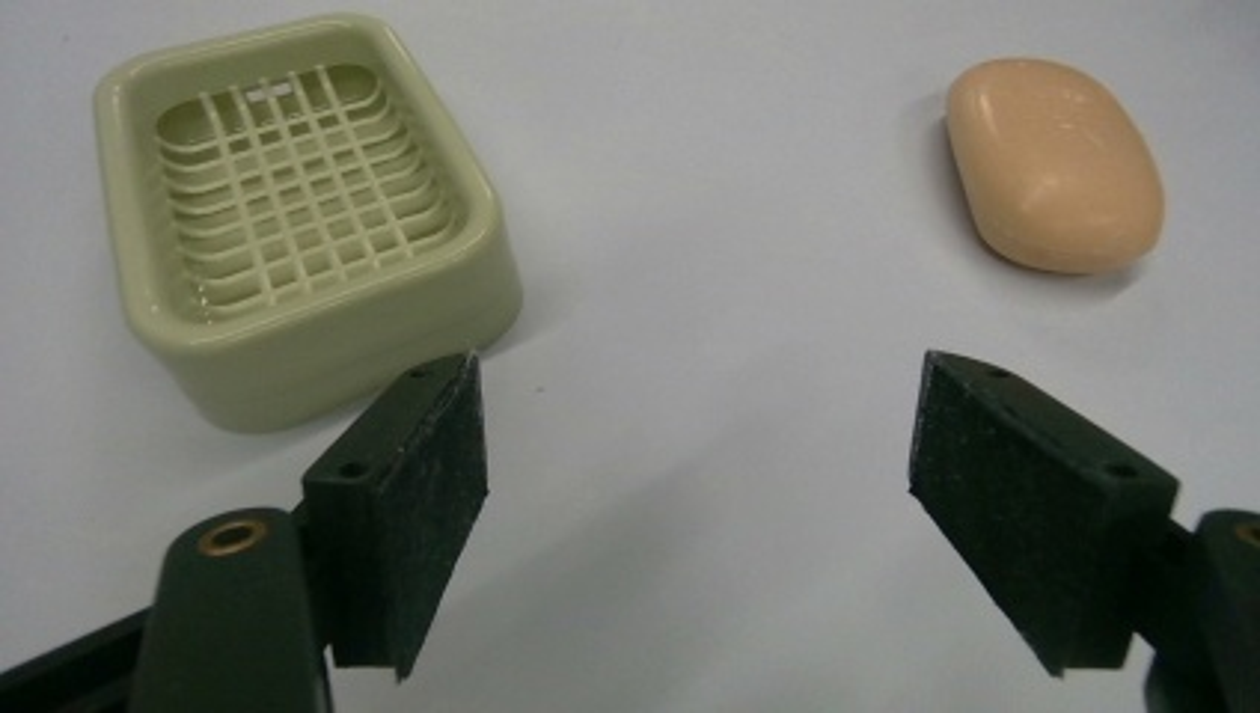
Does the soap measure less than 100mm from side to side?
Yes.

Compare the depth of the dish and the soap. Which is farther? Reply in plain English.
I'd go with the soap.

